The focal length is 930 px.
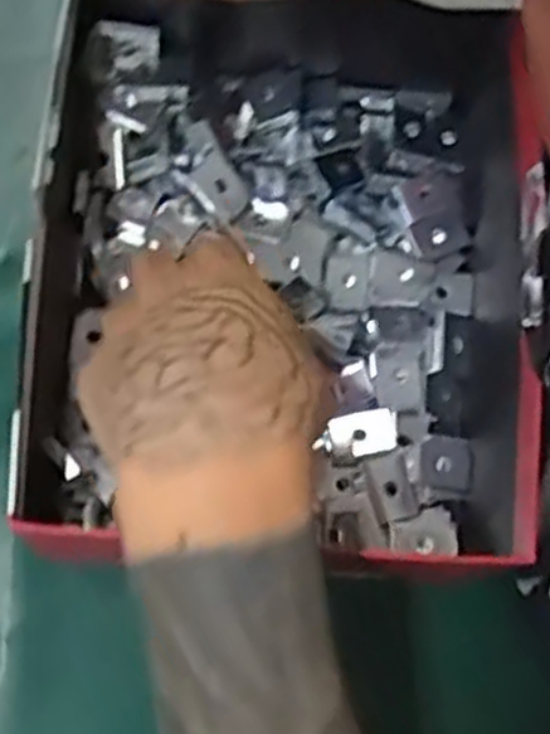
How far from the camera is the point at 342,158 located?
0.451 meters

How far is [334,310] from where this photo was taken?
1.402 ft

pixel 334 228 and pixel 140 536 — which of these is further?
pixel 334 228

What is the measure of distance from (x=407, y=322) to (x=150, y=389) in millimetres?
184

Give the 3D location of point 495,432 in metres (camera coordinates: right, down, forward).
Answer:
(0.094, 0.029, 0.402)

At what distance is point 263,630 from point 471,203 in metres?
0.268

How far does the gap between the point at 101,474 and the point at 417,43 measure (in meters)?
0.250

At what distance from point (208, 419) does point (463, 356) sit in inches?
7.96

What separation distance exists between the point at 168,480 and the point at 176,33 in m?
0.253

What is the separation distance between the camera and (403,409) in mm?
415

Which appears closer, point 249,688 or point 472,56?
point 249,688

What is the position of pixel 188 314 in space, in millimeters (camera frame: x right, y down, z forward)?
(-28, -16, 296)

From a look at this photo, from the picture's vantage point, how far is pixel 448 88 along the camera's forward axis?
46.5cm

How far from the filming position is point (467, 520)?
40.4 centimetres

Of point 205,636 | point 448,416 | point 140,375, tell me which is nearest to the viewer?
point 205,636

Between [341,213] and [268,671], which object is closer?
[268,671]

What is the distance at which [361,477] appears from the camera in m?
0.403

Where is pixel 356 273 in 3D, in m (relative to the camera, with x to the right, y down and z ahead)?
(0.037, -0.042, 0.437)

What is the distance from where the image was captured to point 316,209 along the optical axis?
0.448 m

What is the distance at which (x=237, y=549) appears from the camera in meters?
0.251

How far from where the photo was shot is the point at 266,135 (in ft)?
1.479

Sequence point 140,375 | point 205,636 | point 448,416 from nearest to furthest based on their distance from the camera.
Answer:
point 205,636, point 140,375, point 448,416

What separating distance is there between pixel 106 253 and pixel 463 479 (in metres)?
0.194
